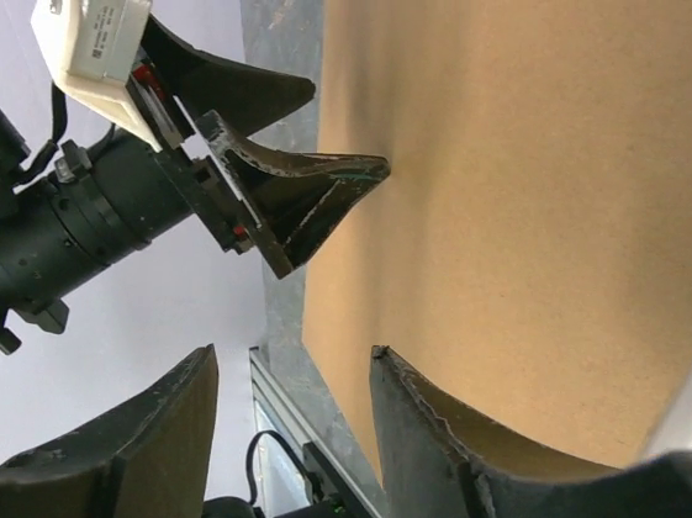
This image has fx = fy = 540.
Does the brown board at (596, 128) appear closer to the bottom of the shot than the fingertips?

no

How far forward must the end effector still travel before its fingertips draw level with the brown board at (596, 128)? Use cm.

7.8

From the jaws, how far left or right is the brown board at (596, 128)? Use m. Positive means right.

0.104

